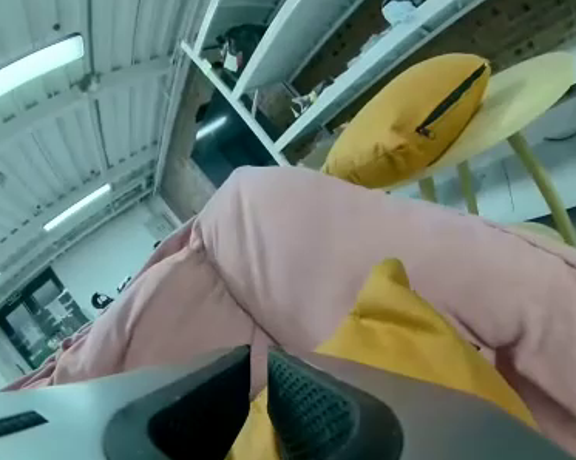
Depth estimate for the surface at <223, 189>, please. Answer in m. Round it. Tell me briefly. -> From the lens, the surface at <223, 189> is about 0.28 m away.
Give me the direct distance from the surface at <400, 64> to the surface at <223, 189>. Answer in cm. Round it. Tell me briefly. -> The distance of the surface at <400, 64> from the surface at <223, 189> is about 155 cm.
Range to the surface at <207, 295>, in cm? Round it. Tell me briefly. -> Along the camera's viewing axis, the surface at <207, 295> is 21 cm out.
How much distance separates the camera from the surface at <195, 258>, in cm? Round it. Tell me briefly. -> The distance between the lens and the surface at <195, 258> is 23 cm.
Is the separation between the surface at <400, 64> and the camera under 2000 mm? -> yep
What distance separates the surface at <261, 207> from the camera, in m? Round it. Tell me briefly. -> The surface at <261, 207> sits 0.23 m from the camera.
